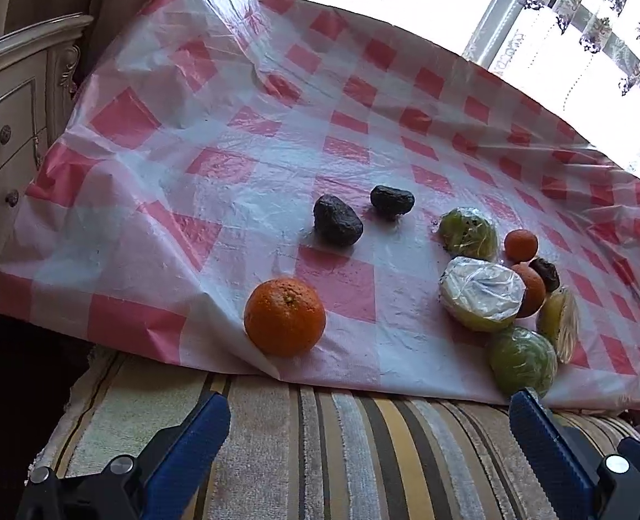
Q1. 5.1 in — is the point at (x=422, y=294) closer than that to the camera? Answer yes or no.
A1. no

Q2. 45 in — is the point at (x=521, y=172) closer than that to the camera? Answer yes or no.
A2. yes

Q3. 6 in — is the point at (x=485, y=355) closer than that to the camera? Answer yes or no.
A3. no

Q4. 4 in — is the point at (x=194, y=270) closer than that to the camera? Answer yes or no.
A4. no

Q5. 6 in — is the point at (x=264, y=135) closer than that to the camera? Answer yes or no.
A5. no

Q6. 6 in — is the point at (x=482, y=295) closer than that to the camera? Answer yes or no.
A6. no

